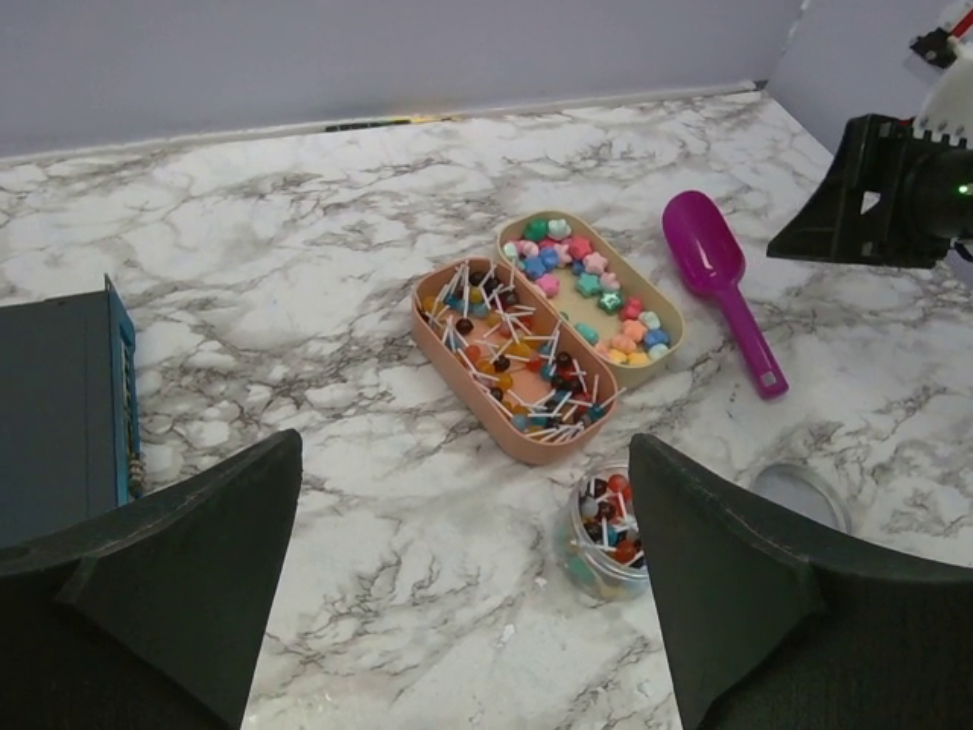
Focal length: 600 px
Relative to the end effector, the dark box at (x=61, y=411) falls on the left.
From where the picture was taken, the candies are about 56 cm away.
To line the gripper up with the candies, it needs to move 10 cm right.
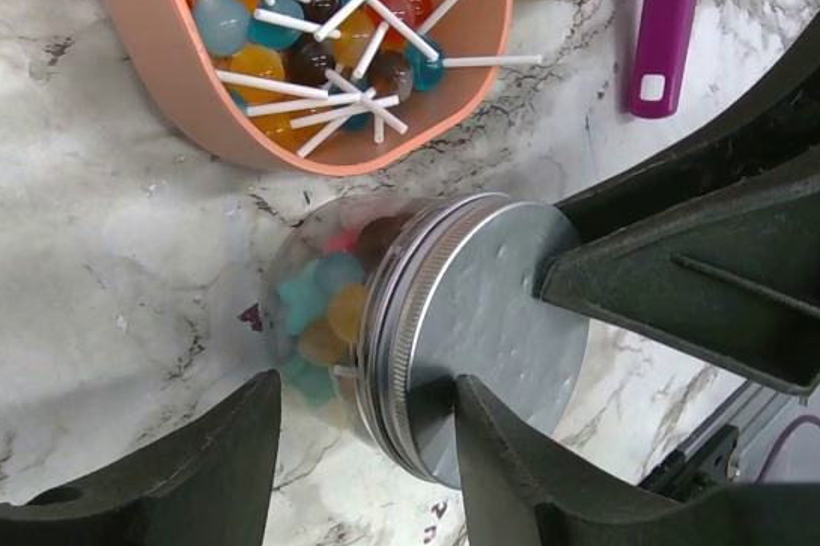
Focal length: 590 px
Relative to the end effector, the small mixed-colour candies falls on the left.
From where the picture was taken, the purple plastic scoop is about 27 cm away.
To line the gripper up with the purple plastic scoop, it needs to move 13 cm right.
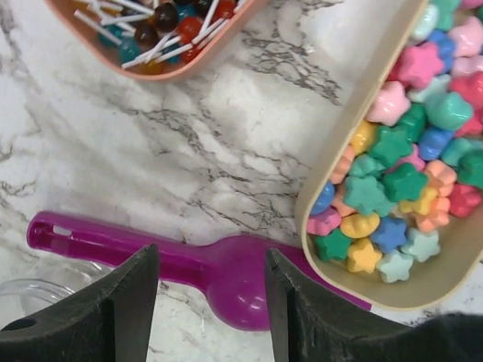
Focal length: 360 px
Relative to the end effector, the beige tray at (x=425, y=283) falls on the right.
From where the picture was taken, the purple scoop at (x=211, y=272) is about 23 cm away.
